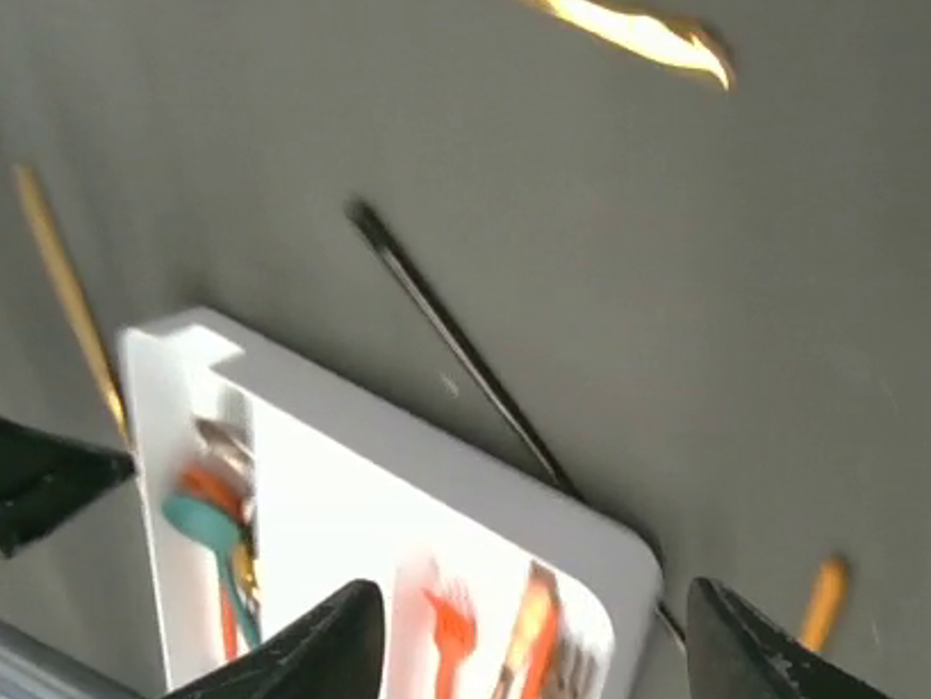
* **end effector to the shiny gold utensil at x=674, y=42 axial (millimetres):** 172
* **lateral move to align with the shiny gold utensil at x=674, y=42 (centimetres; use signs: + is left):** -3.8
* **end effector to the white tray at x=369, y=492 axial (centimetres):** 17.0
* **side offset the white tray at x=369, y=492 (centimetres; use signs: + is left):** +7.8
